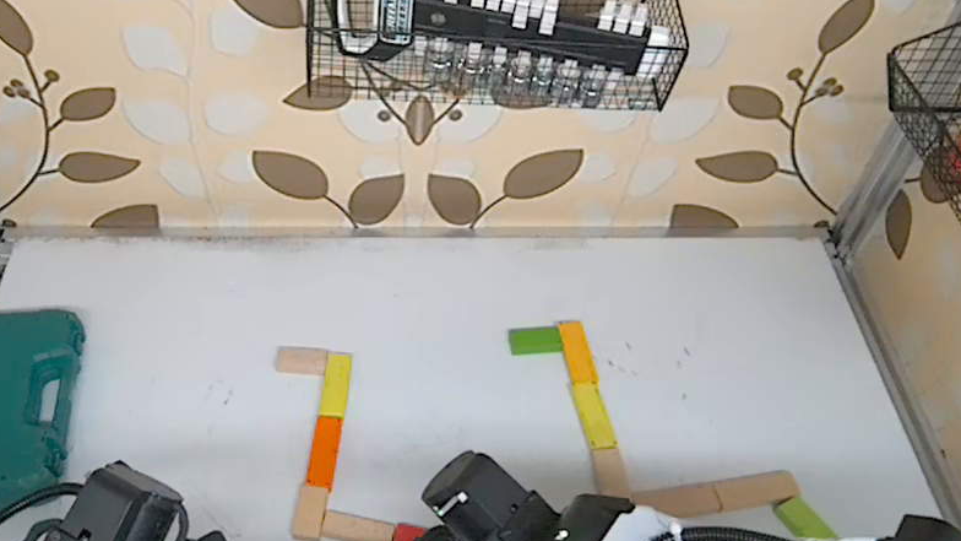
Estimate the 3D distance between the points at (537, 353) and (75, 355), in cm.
55.4
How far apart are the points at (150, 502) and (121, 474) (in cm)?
2.6
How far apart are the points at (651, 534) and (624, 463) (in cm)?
41.3
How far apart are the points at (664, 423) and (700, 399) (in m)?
0.061
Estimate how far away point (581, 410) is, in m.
1.042
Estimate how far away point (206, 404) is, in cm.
106.0
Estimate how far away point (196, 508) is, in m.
0.976
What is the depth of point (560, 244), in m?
1.216
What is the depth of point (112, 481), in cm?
56.4
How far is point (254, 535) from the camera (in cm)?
95.1
